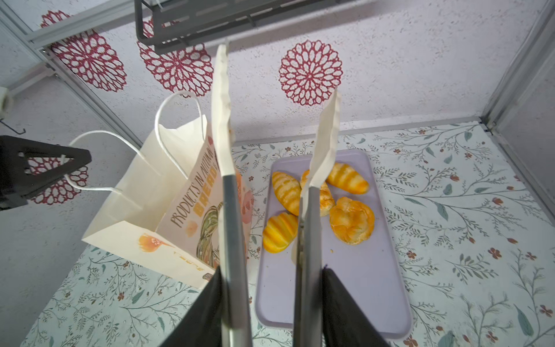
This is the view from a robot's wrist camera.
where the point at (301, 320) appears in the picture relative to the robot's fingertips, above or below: below
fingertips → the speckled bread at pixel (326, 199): 0.361 m
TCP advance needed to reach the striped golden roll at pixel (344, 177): 0.342 m
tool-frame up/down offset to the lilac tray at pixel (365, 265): down by 0.236 m
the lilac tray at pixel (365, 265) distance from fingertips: 0.351 m
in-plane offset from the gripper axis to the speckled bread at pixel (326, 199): right by 0.119 m, then down by 0.166 m
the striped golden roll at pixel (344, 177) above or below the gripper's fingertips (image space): above
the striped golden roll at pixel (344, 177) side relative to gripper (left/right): right
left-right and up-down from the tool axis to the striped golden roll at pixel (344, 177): right by 0.168 m, then down by 0.139 m
